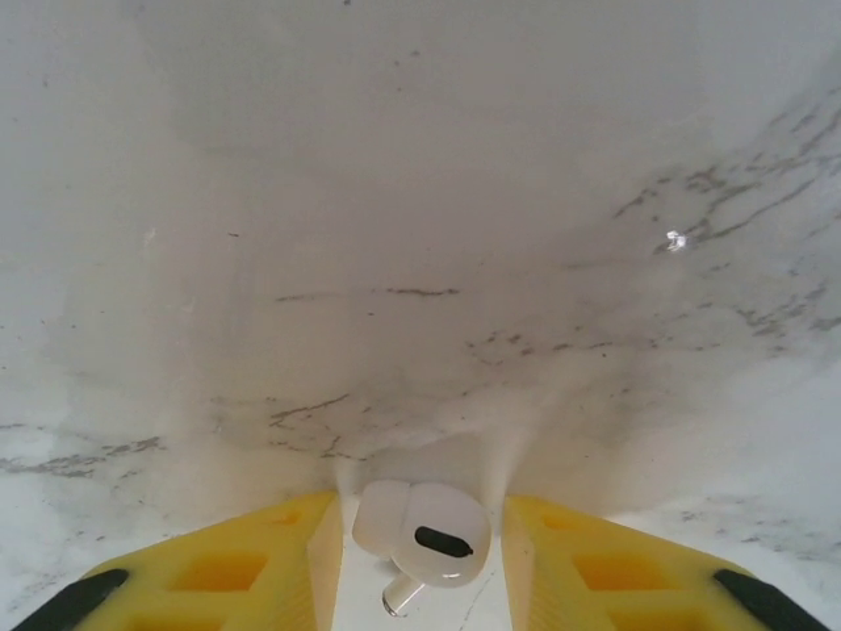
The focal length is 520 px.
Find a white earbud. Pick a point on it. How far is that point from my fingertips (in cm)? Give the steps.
Where the fingertips would meet: pixel (422, 516), depth ≈ 9.3 cm
White earbud: pixel (423, 533), depth ≈ 8.4 cm
Forward = object depth − fingertip depth = 8.4 − 9.3 = -0.9 cm
Right of the fingertips ≈ 0.0 cm
Down from the fingertips ≈ -0.1 cm
Distance = √(forward² + right² + down²) = √((-0.9)² + 0.0² + (-0.1)²) = 0.9 cm
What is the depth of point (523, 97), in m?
0.060
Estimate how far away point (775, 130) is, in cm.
6.2
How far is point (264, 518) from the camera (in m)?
0.078
